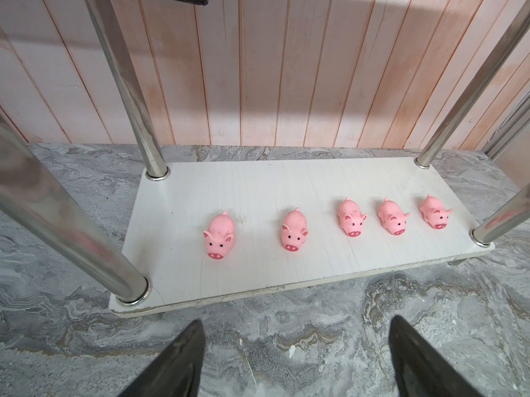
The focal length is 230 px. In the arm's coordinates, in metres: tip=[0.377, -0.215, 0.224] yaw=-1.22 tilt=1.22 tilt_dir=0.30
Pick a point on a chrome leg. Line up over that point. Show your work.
Chrome leg: pixel (152, 158)
Where the gripper would land: (267, 387)
Offset right in the image ≈ -0.173 m
Offset up in the image ≈ 0.208 m
Image right, in the arm's axes = (cos(yaw), sin(yaw)) = (cos(-1.22), sin(-1.22)) = (0.344, -0.939)
Image up, in the arm's axes = (-sin(yaw), cos(yaw)) = (0.939, 0.344)
Move = offset right · image right + offset up · image up = -0.173 · (0.344, -0.939) + 0.208 · (0.939, 0.344) = (0.136, 0.234) m
New position = tip + move = (0.377, -0.215) + (0.136, 0.234) = (0.513, 0.019) m
Length of the move = √(0.136² + 0.234²) = 0.271 m
Lined up already (within 0.02 m)? 0.271 ≥ 0.02, so no
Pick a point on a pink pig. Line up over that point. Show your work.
Pink pig: pixel (220, 233)
Where the gripper would land: (267, 387)
Offset right in the image ≈ -0.068 m
Offset up in the image ≈ 0.117 m
Image right, in the arm's axes = (cos(yaw), sin(yaw)) = (cos(-1.22), sin(-1.22)) = (0.344, -0.939)
Image up, in the arm's axes = (-sin(yaw), cos(yaw)) = (0.939, 0.344)
Move = offset right · image right + offset up · image up = -0.068 · (0.344, -0.939) + 0.117 · (0.939, 0.344) = (0.086, 0.104) m
New position = tip + move = (0.377, -0.215) + (0.086, 0.104) = (0.463, -0.111) m
Length of the move = √(0.086² + 0.104²) = 0.135 m
Lined up already (within 0.02 m)? 0.135 ≥ 0.02, so no
